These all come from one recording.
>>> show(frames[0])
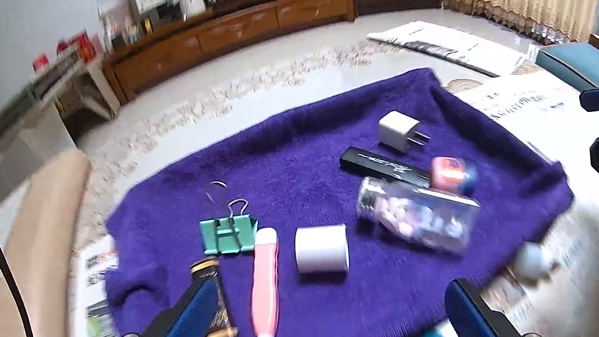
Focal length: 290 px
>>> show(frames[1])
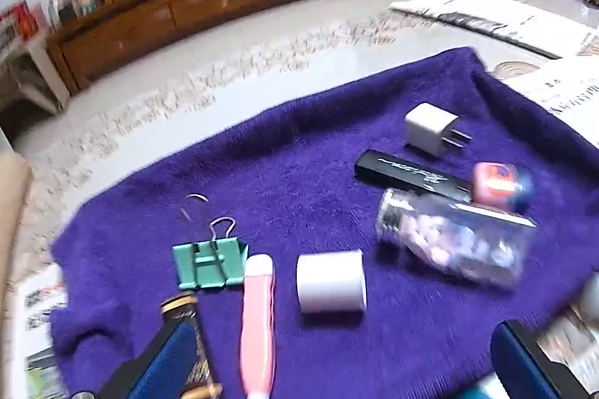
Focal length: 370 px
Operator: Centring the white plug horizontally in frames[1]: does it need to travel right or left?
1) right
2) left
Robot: 2
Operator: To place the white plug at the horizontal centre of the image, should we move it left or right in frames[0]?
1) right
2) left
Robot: 2
